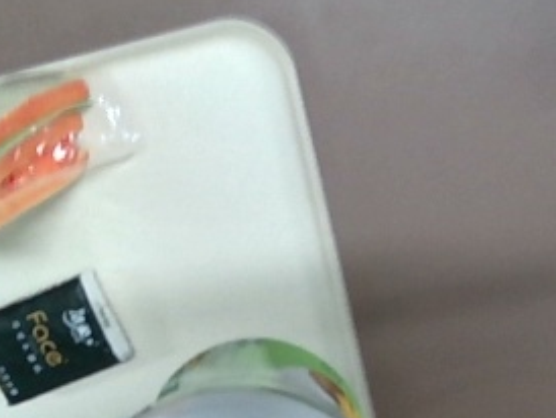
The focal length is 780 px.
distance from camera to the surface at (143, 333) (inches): 17.8
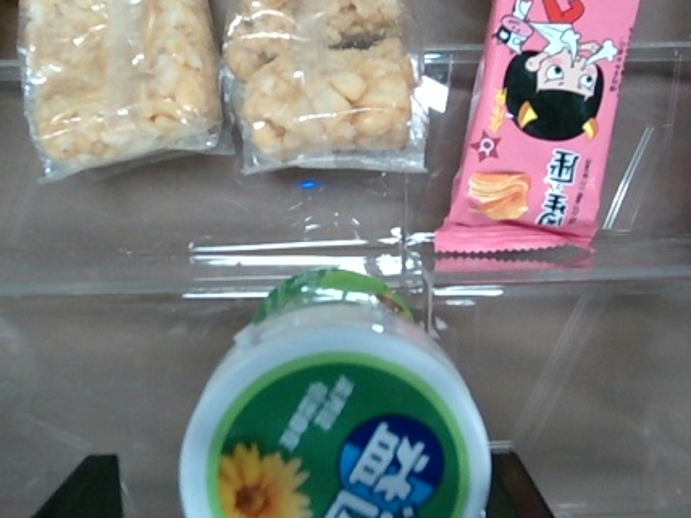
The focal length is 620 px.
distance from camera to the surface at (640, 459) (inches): 11.4
